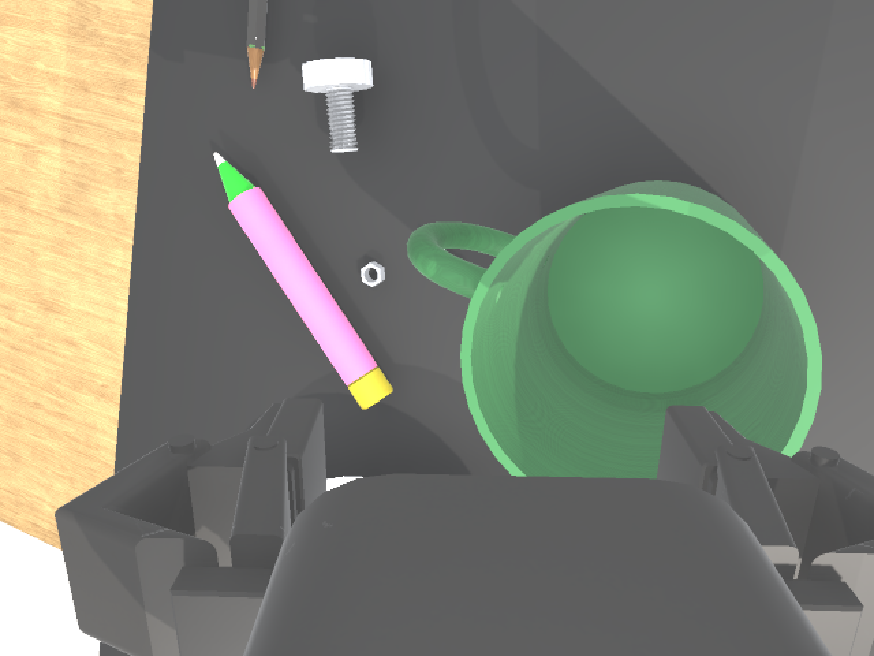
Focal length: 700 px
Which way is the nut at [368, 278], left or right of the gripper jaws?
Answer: Left.
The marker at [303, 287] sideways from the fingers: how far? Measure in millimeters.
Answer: Left 75 mm.
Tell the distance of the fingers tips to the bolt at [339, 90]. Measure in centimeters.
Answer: 19.4 cm.
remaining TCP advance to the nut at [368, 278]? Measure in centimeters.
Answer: 17.8 cm.
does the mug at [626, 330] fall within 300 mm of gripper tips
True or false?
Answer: True.
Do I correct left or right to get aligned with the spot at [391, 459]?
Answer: Left.
